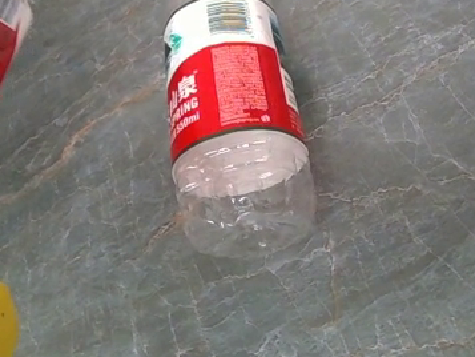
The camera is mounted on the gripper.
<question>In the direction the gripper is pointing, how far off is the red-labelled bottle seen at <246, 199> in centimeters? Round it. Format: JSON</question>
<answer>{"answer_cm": 12}</answer>
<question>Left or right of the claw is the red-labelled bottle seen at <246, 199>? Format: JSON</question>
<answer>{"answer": "left"}</answer>
